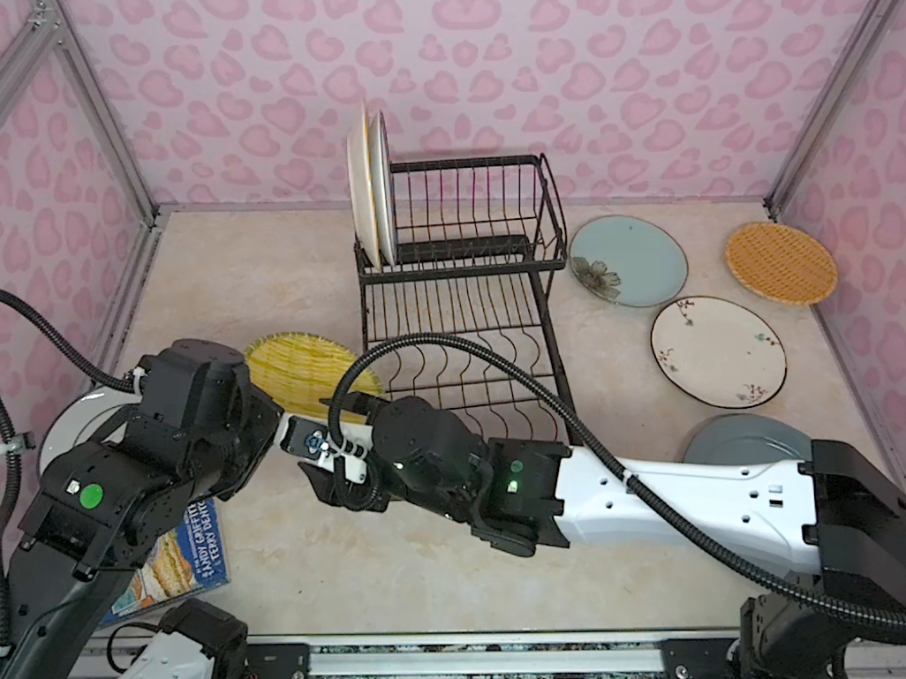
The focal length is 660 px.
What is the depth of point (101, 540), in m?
0.419
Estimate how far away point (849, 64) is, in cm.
102.4
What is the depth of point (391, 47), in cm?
102.4
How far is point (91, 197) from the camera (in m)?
1.098
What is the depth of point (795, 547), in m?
0.431
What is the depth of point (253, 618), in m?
0.787
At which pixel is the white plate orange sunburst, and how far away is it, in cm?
(388, 222), 92.7 cm
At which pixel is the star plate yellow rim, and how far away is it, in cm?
(359, 152), 72.5 cm
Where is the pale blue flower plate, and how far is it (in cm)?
(631, 261), 113.2 cm
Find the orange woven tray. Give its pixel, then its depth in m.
(783, 264), 1.127 m
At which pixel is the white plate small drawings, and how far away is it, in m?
(713, 350), 1.024 m
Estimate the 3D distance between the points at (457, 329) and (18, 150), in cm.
67.0
